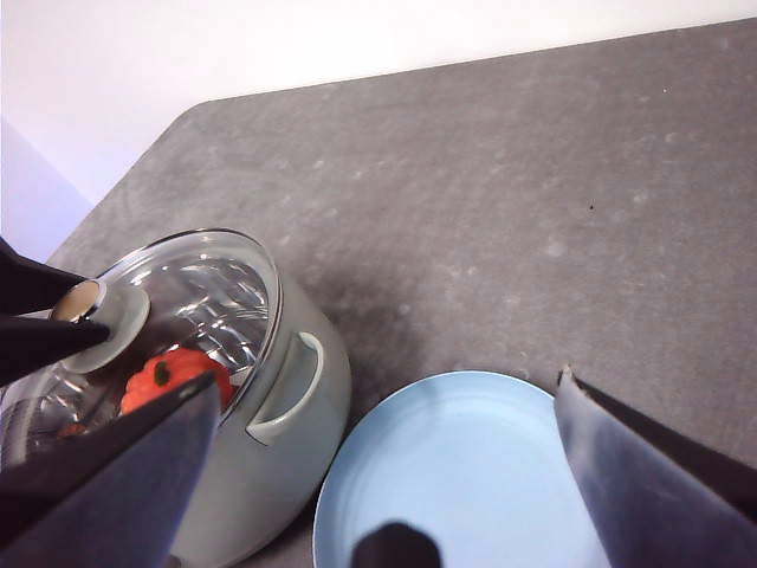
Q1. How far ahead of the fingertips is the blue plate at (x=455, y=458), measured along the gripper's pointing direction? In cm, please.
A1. Approx. 20.0 centimeters.

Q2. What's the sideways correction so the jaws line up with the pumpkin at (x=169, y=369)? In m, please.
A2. Left by 0.165 meters.

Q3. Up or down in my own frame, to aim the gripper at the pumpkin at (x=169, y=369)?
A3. Down.

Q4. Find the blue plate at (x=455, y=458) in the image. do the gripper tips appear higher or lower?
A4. Higher.

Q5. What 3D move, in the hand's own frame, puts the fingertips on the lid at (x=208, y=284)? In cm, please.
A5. Left by 15.6 centimeters, then down by 9.8 centimeters, then forward by 31.9 centimeters.

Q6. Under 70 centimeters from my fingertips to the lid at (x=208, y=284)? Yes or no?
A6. Yes.

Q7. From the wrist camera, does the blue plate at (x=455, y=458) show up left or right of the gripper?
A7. Right.

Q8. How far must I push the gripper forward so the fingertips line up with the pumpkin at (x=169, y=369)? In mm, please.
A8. Approx. 241 millimeters.

